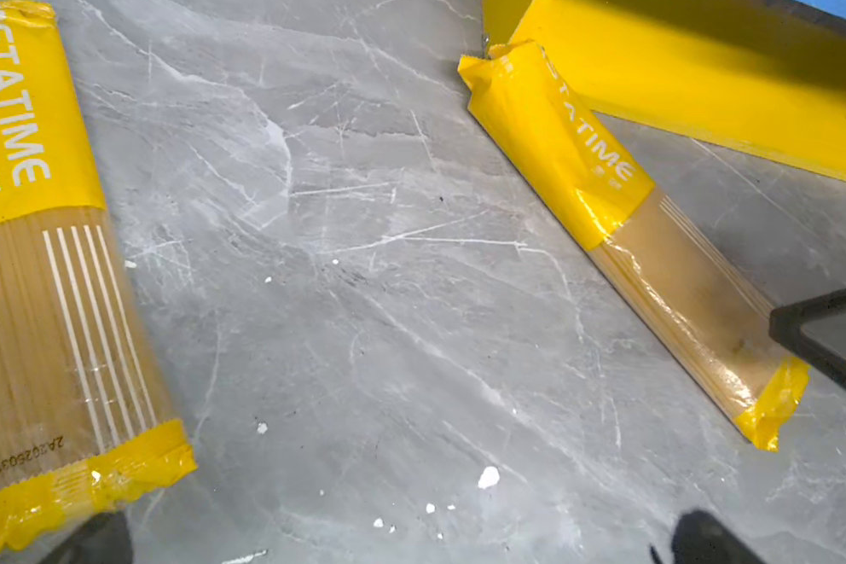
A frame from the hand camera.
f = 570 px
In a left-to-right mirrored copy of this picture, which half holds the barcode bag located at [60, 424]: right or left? right
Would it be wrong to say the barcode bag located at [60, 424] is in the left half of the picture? no
